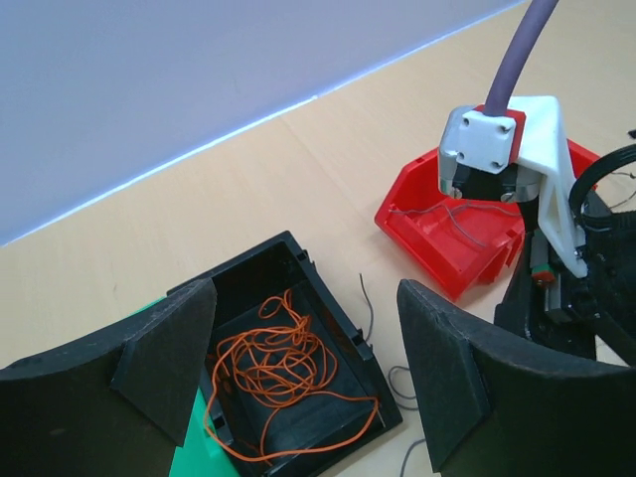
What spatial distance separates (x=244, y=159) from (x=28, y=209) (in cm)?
28.2

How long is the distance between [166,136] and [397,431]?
0.447 m

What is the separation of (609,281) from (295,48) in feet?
1.570

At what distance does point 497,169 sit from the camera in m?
0.150

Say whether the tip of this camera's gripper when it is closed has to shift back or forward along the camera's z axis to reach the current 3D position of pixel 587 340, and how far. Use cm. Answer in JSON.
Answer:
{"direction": "forward", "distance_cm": 2.3}

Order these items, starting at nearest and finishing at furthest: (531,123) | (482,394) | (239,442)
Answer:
(482,394) → (531,123) → (239,442)

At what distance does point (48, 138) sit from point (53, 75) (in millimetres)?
77

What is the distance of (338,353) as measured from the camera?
13.84 inches

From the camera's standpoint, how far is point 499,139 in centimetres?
14.6

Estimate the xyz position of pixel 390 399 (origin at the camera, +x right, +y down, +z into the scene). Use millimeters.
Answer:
(51, 115, 285)

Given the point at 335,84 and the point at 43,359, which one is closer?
the point at 43,359

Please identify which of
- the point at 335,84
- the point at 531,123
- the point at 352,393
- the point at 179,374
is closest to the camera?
the point at 179,374

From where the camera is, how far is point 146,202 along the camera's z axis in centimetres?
50.6

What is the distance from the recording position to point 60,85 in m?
0.414

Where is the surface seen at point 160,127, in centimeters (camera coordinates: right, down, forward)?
(-20.8, -15.1, 50.3)

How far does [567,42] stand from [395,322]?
51.8 cm

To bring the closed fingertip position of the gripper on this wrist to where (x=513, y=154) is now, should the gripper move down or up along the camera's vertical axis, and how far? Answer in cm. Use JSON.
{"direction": "up", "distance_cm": 5.1}

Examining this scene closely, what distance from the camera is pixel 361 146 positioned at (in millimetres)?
507

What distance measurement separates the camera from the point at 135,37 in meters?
0.417

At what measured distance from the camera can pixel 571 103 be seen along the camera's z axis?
49.6 cm

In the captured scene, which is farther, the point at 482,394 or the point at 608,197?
the point at 608,197

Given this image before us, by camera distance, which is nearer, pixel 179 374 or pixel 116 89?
pixel 179 374

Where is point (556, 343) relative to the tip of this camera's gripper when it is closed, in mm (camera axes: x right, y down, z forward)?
(105, 26, 13)

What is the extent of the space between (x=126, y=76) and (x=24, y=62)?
0.093 m

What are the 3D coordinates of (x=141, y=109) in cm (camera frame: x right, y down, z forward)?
(-22.1, -16.5, 47.5)

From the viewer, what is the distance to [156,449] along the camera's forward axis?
98mm

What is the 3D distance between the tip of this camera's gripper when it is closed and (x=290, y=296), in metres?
0.234
